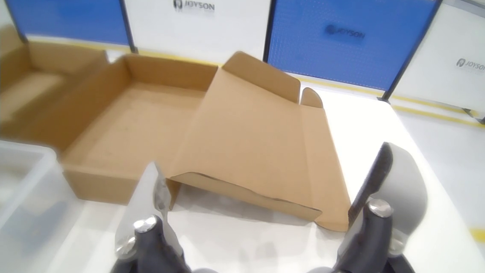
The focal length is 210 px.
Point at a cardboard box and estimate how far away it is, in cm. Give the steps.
Position in the image: (236, 130)
Endpoints: (46, 111), (333, 147)
Size in the image = √((333 − 46)² + (147 − 111)²) = 289 px
True size ≈ 48.4 cm
Depth = focal length × true size ÷ size in the image = 210 × 48.4 ÷ 289 = 35.2 cm
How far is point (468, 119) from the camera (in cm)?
247.7
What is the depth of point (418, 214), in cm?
8.1
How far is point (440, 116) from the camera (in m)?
2.390
